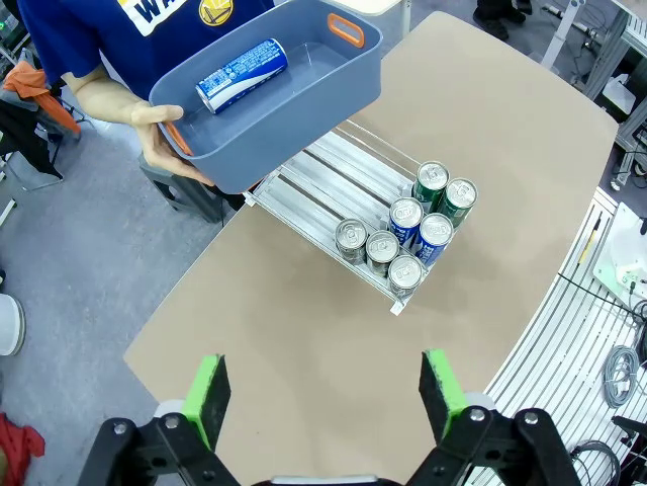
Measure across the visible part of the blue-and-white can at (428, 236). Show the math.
Physical span ~ 4.6 cm
Endpoints: (419, 229), (444, 247)
Span in the image = sqrt((444 - 419)**2 + (247 - 229)**2) = 31 px
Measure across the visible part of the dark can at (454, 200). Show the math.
Physical span ~ 4.8 cm
Endpoints: (444, 193), (470, 210)
Span in the image = sqrt((470 - 444)**2 + (210 - 193)**2) = 31 px
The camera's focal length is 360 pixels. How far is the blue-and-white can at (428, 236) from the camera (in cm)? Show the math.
Depth = focal length * physical span / span in the image = 360 * 4.6 / 31 = 53.4 cm
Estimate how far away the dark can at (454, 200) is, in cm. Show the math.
Depth = focal length * physical span / span in the image = 360 * 4.8 / 31 = 55.7 cm
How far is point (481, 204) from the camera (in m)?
0.68
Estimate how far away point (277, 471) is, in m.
0.59
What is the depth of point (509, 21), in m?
1.93
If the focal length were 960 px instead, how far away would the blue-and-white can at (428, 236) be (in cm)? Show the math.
Depth = focal length * physical span / span in the image = 960 * 4.6 / 31 = 142.5 cm
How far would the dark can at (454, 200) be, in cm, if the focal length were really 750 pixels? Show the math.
Depth = focal length * physical span / span in the image = 750 * 4.8 / 31 = 116.1 cm
